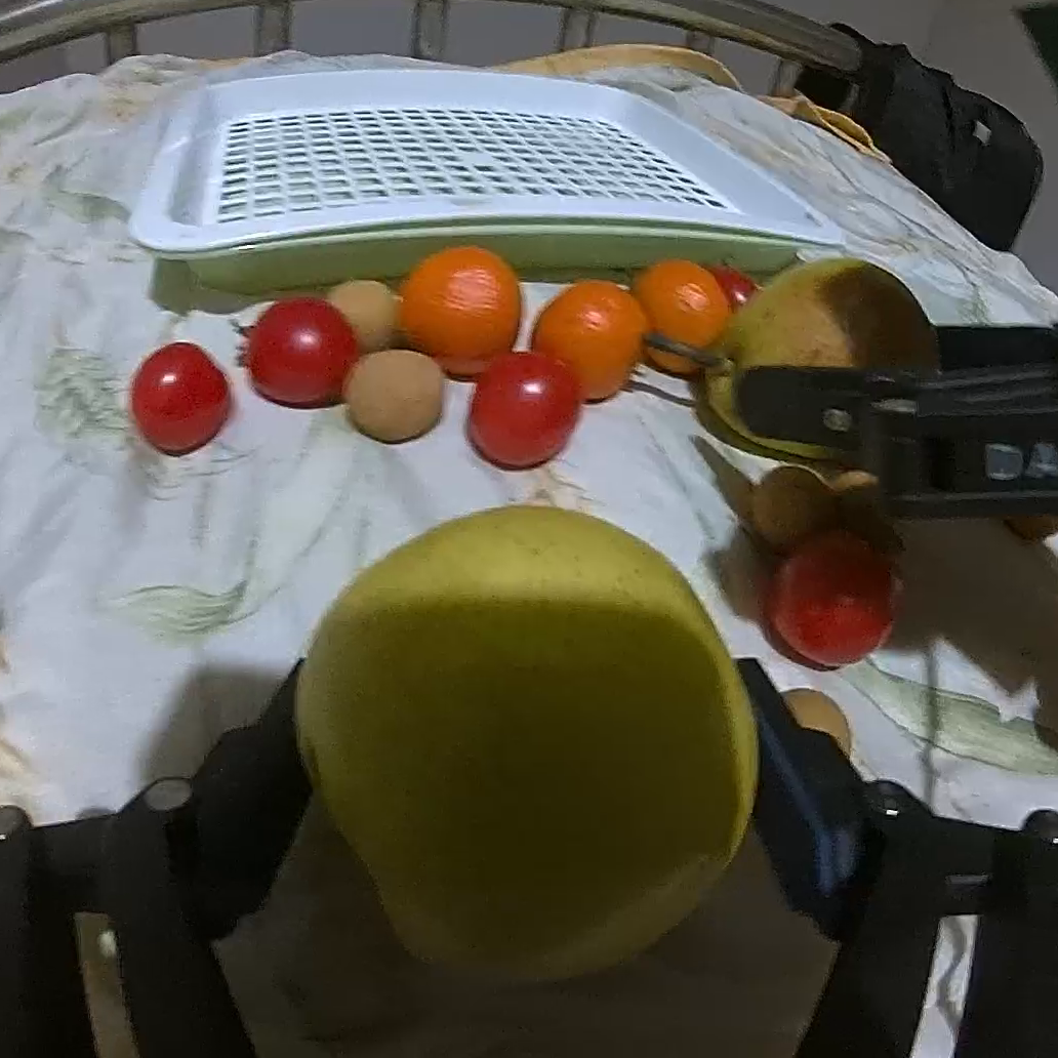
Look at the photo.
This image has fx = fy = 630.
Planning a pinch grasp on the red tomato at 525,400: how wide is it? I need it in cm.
roughly 3 centimetres
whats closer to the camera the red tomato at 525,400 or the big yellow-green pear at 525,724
the big yellow-green pear
